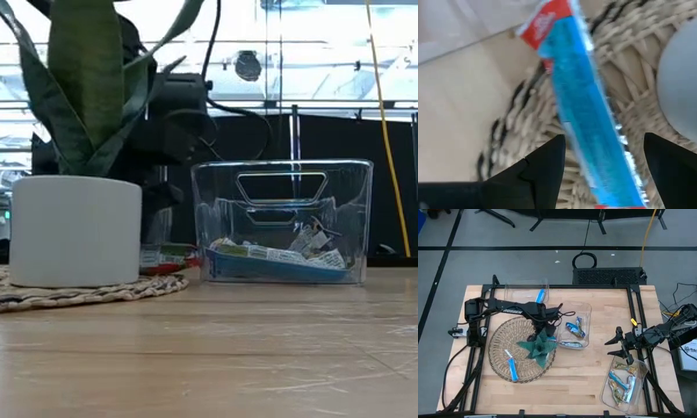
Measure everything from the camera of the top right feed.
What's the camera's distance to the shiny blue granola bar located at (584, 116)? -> That's 9.5 centimetres.
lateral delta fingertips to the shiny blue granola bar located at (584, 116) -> My estimate is 1.1 centimetres to the left.
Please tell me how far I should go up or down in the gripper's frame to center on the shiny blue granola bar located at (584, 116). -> Move 1.8 centimetres up.
